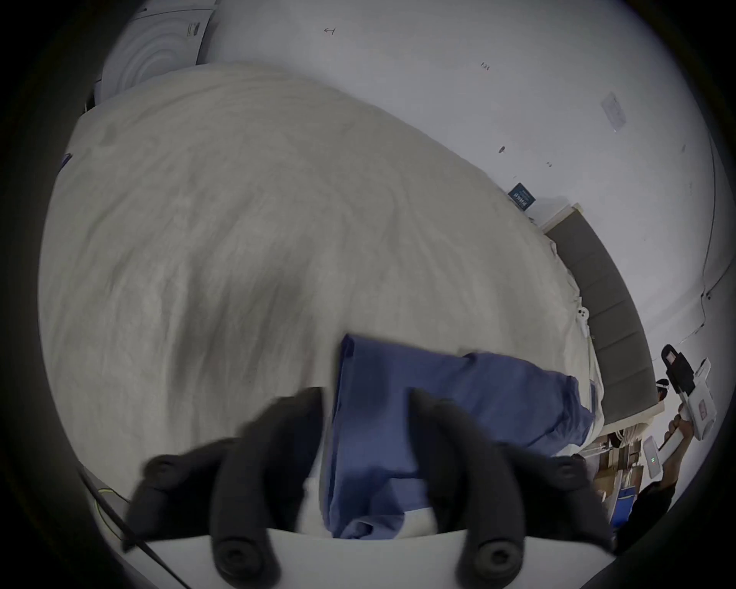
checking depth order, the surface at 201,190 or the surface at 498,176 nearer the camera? surface at 201,190
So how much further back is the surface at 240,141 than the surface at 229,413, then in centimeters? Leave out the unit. 10.6
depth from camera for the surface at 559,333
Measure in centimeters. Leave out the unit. 44.6
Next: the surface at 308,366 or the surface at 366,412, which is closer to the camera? surface at 366,412
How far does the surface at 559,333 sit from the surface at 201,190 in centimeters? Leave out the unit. 78.7
